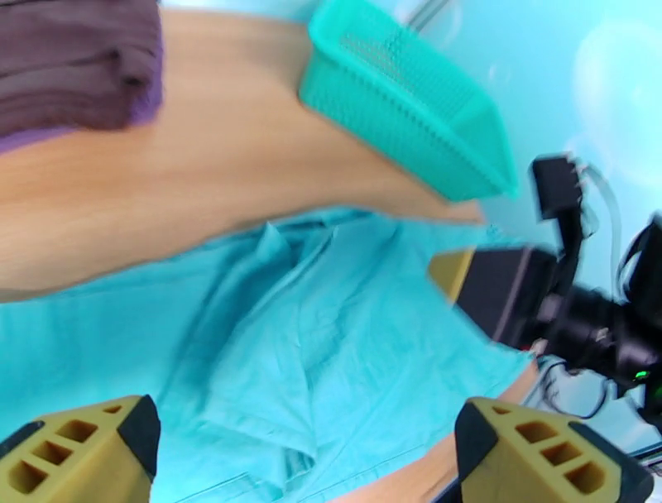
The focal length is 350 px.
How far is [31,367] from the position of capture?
0.564 ft

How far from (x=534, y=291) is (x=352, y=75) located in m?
0.284

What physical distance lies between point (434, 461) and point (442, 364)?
0.368ft

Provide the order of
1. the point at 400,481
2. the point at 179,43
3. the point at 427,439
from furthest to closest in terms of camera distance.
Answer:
1. the point at 179,43
2. the point at 427,439
3. the point at 400,481

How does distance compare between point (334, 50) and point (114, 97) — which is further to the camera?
point (334, 50)

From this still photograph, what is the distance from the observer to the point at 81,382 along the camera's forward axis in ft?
0.622

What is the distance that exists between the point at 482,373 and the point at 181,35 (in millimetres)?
585

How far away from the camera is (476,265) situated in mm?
181

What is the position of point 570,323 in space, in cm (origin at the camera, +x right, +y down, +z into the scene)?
(16.8, 4.5, 17.2)

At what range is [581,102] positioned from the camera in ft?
1.293

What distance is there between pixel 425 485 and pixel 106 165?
1.458 feet

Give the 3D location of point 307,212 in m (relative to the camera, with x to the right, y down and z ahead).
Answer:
(-0.004, -0.041, 0.342)

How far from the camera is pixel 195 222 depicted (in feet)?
0.937

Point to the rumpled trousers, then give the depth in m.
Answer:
[314, 331], 0.289 m

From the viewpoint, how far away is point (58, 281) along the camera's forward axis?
0.686 feet

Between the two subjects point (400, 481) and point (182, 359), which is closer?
point (182, 359)

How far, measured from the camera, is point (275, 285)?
0.280 m

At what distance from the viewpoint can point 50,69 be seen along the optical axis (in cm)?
18.6
